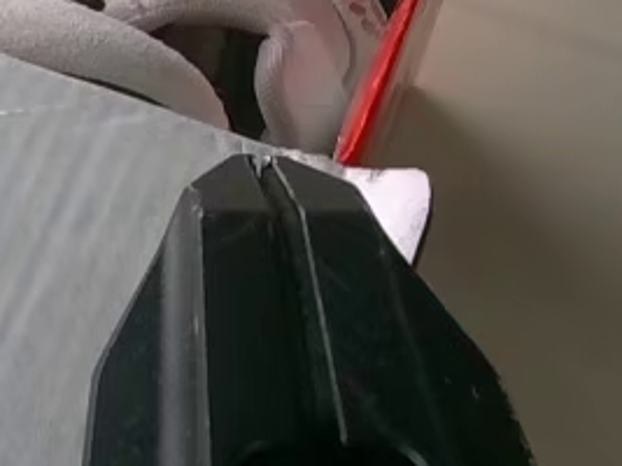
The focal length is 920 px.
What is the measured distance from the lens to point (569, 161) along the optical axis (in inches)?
10.80

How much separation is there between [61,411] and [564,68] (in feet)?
0.797

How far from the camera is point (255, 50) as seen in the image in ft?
0.671

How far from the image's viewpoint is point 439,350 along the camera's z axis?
0.068 metres

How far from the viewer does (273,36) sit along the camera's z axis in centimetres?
20.1

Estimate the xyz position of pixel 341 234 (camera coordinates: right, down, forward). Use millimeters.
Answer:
(2, 0, 75)

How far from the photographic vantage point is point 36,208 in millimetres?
110

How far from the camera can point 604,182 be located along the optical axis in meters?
0.271

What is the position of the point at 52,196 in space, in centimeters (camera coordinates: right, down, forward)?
(-3.2, -0.4, 11.0)

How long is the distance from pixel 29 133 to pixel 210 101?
0.052 metres

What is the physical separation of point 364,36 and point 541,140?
0.096m

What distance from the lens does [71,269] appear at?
10.7cm

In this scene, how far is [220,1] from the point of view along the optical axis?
0.202 m

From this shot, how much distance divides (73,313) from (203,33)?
0.113m

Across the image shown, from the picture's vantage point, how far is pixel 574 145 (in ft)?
0.917

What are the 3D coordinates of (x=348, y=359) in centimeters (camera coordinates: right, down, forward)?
(0.2, 0.9, 6.5)

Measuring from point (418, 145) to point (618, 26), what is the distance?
0.108 metres
